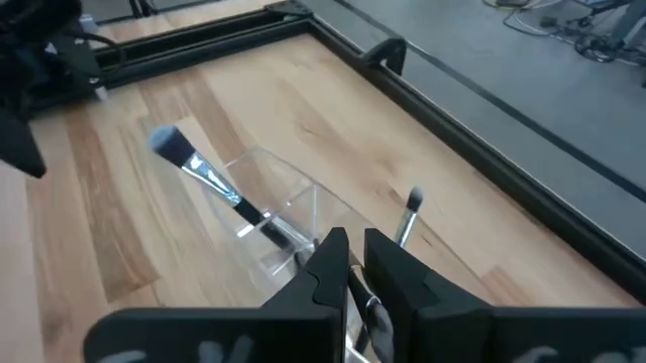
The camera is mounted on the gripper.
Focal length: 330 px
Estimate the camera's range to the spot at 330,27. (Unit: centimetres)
It's roughly 49.7 centimetres from the lens.

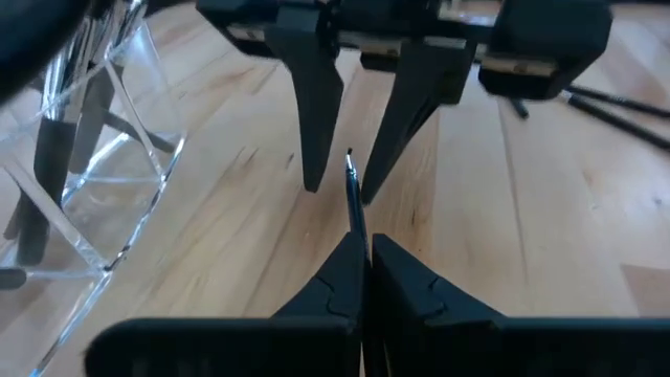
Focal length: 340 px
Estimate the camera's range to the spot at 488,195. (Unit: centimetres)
It's roughly 19.8 centimetres from the lens.

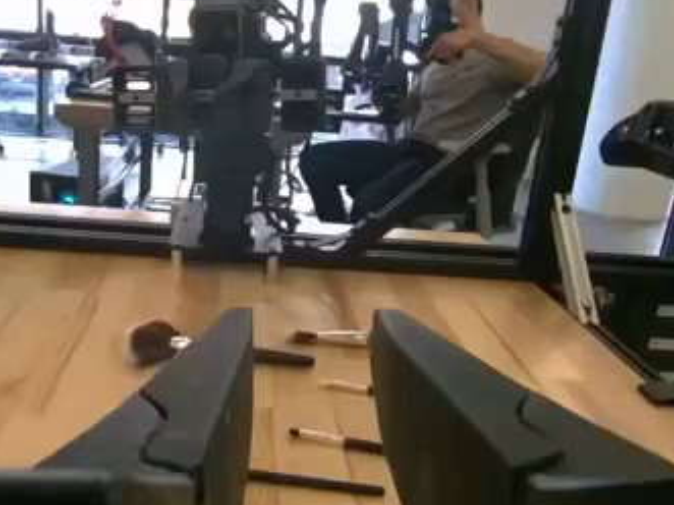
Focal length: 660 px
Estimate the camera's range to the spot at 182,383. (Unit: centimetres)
It's roughly 7.6 centimetres from the lens.

